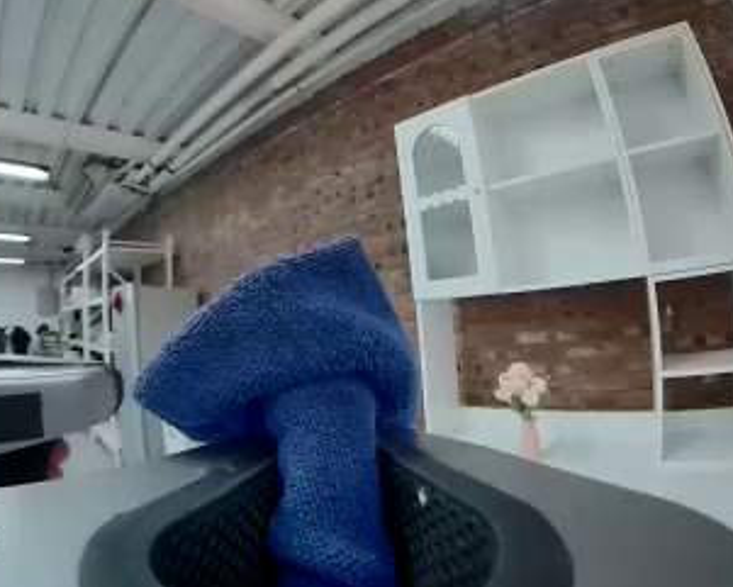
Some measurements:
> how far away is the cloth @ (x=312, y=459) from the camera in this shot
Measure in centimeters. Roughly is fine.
About 9 centimeters.
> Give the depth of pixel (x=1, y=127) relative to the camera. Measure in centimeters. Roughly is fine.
About 190 centimeters.
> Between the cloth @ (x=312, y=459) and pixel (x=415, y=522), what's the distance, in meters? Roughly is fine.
About 0.03 meters.
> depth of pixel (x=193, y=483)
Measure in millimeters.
About 74 millimeters.
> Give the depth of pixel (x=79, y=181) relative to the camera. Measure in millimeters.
About 3146 millimeters.
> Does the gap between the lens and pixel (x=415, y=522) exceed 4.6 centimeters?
Yes.
